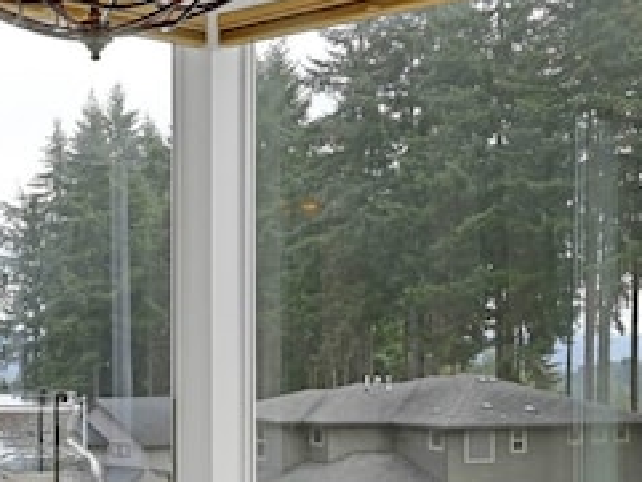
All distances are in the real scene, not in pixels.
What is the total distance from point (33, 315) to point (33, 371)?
0.17 metres

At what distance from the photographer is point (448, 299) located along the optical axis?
4.03 m

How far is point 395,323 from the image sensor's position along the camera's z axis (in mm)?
4139

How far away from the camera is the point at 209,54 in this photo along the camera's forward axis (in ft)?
14.7

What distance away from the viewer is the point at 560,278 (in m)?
3.81

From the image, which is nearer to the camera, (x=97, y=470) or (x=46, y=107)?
(x=97, y=470)

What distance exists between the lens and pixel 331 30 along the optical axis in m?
4.35

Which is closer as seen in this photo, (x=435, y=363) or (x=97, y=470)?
(x=97, y=470)

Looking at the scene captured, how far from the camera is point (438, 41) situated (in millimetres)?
4088

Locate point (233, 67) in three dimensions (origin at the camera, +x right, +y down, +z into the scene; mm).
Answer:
(-285, -558, 4529)

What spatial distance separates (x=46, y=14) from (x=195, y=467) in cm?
148

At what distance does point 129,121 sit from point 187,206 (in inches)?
13.0

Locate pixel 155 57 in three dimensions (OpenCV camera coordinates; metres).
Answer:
(-0.53, -0.59, 4.49)

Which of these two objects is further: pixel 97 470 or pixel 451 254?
pixel 451 254

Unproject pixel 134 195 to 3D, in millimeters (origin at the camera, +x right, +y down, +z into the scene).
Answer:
(-592, -146, 4419)

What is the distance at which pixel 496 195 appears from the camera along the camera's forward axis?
3949 millimetres

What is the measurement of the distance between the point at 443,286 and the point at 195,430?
3.09 ft

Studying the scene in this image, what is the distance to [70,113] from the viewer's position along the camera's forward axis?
4269 mm

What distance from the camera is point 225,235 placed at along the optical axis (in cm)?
446

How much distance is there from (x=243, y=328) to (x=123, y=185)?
0.60 meters

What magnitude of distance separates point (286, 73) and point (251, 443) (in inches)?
46.6
